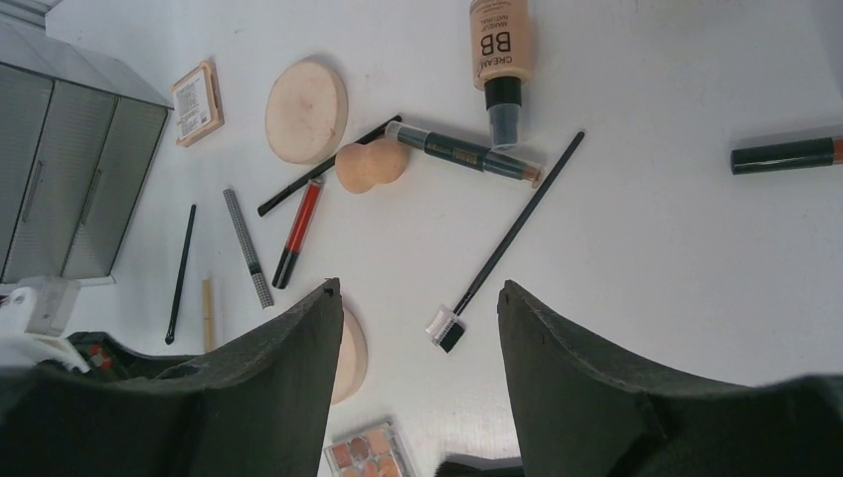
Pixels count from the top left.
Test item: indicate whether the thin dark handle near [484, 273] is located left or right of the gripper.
right
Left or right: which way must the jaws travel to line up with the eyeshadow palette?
left
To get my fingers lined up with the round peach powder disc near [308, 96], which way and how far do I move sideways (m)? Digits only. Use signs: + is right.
-0.098
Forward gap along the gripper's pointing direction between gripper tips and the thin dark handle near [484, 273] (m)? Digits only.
0.086
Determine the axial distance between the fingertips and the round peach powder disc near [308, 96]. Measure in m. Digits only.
0.245
